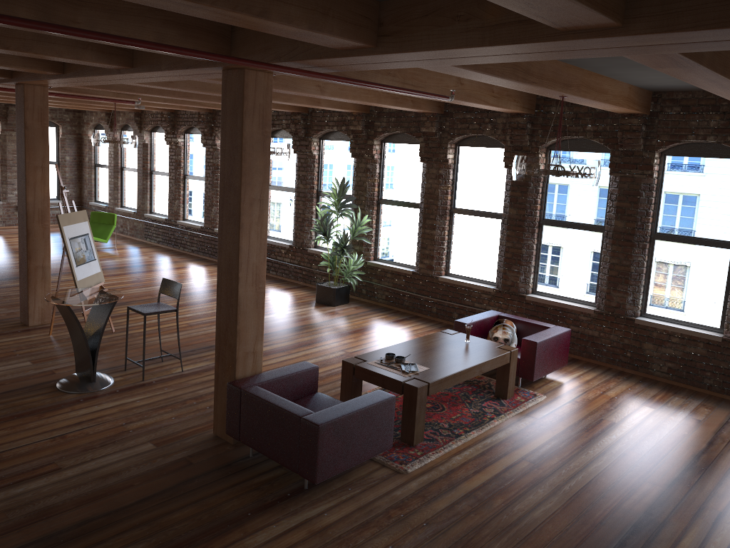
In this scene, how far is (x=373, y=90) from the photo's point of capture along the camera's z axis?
26.7 ft

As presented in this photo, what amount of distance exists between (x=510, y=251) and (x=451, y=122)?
6.83 ft

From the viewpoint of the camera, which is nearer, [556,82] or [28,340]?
[556,82]

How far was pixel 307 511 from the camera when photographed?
440 cm

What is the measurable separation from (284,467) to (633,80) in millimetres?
5073

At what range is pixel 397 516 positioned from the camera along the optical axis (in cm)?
440

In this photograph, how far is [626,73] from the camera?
19.8 ft

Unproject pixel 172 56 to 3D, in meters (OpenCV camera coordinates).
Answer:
(-1.62, -1.57, 5.29)

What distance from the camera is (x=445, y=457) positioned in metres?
5.31

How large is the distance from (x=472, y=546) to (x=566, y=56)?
310 centimetres

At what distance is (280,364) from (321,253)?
4194 millimetres

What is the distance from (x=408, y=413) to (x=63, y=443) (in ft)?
9.39

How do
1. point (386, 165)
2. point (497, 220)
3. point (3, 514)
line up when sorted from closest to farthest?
point (3, 514)
point (497, 220)
point (386, 165)

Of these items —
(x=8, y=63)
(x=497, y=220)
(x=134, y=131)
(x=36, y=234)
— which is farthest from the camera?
(x=134, y=131)

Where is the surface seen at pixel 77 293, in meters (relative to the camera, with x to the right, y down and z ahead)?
(-2.90, 0.49, 6.37)

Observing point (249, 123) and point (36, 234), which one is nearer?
point (249, 123)

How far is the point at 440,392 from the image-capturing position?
22.1 feet

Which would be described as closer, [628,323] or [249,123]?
[249,123]

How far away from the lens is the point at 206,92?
7998 millimetres

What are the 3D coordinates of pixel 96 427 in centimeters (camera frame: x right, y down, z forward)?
(-233, 159, 548)

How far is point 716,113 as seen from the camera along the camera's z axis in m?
6.93

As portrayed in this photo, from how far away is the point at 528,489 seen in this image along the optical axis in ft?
16.0

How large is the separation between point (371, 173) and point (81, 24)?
22.3ft
